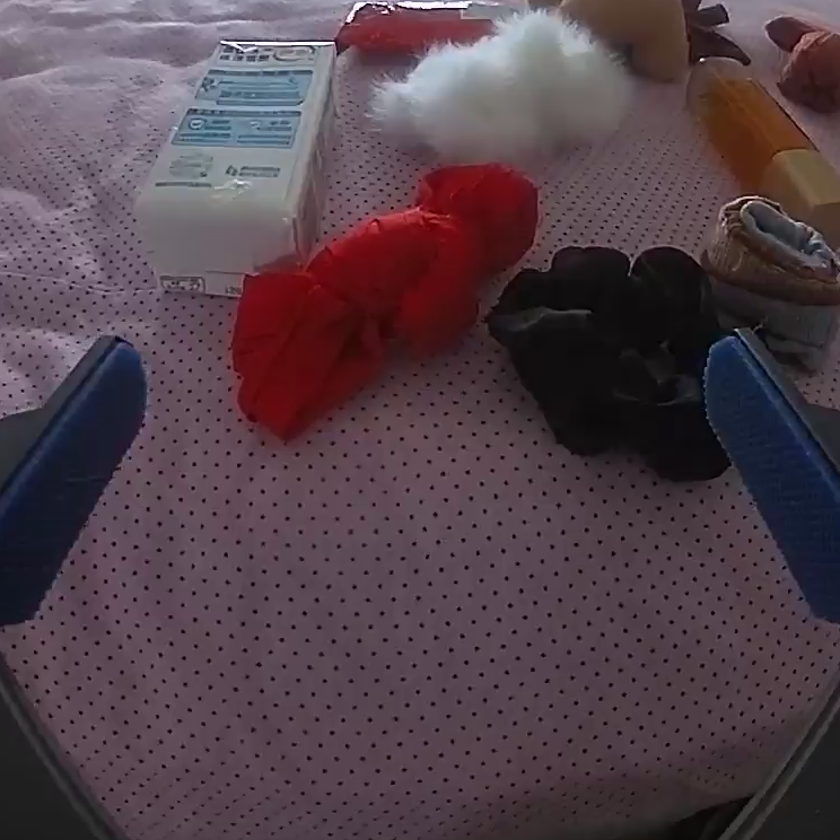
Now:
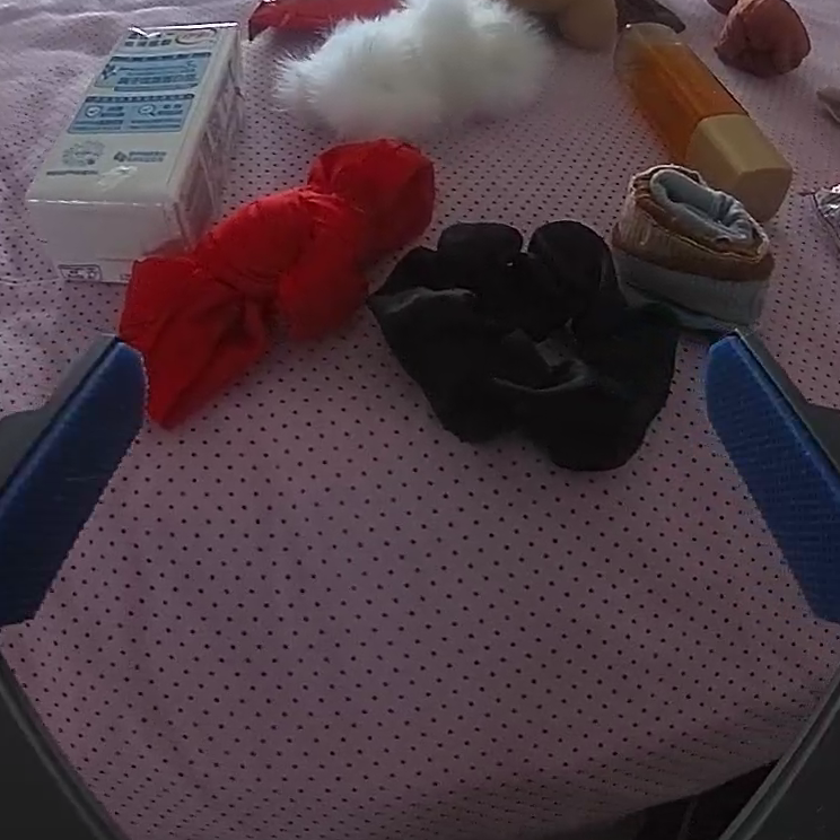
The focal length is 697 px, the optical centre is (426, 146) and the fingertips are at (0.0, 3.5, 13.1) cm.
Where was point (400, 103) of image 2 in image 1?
[499, 128]
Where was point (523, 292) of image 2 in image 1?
[630, 314]
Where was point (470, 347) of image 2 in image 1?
[591, 364]
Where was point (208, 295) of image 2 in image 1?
[329, 310]
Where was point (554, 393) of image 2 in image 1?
[668, 407]
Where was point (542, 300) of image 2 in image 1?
[650, 323]
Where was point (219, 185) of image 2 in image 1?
[322, 202]
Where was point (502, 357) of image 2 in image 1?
[619, 373]
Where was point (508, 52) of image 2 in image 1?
[595, 82]
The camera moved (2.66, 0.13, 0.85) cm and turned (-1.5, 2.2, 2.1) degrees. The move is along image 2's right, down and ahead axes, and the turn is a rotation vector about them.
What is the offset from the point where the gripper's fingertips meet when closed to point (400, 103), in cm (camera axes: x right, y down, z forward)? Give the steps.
Match in image 1: (499, 128)
Lens distortion: small
Corrected for the turn = (499, 128) rotated by (1.5, -2.2, -2.1) degrees = (471, 108)
Shift in x = 471 - 400 = 71 px
Pixels from centre = 471 - 426 = 45 px
Depth = (focal length * move right - pixels from centre * move ahead) / shift = (697 * 2.66 - 45 * 0.85) / 71 = (1854.02 - 38.25) / 71 = 1815.77 / 71 = 25.6 cm
Right of the camera = (x - centre x) * depth / focal length = (400 - 426) * 25.6 / 697 = -1.0 cm
Down from the camera = (y - centre y) * depth / focal length = (103 - 146) * 25.6 / 697 = -1.6 cm
From the fingertips = (right, down, depth) - fingertips = (-1.0, -1.6, 25.6) - (0.0, 3.5, 13.1) = (-1.0, -5.1, 12.5) cm
Between the fingers? no
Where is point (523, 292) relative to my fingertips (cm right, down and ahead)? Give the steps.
Match in image 1: (630, 314)
Lens distortion: too large to triangulate
Depth: about 18.3 cm
Right of the camera = (x - centre x) * depth / focal length = (523 - 426) * 18.3 / 697 = 2.5 cm
Down from the camera = (y - centre y) * depth / focal length = (292 - 146) * 18.3 / 697 = 3.8 cm
From the fingertips = (right, down, depth) - fingertips = (2.5, 3.8, 18.3) - (0.0, 3.5, 13.1) = (2.5, 0.3, 5.2) cm
Between the fingers? no
